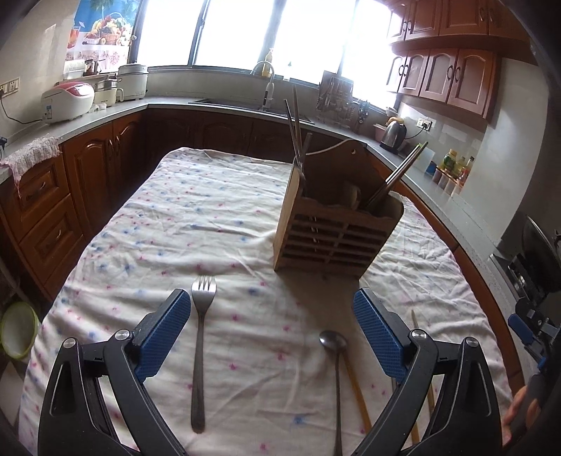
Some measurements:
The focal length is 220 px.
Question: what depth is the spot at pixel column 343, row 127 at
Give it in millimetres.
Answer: 1492 millimetres.

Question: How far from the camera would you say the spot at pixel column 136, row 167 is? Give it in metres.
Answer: 1.187 metres.

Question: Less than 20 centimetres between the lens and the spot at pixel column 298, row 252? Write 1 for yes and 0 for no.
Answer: 0

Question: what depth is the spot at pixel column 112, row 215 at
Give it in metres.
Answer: 1.036 metres.

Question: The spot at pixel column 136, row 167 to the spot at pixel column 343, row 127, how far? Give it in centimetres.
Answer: 154.1 centimetres.

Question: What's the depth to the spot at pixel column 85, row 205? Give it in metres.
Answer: 0.756 metres.

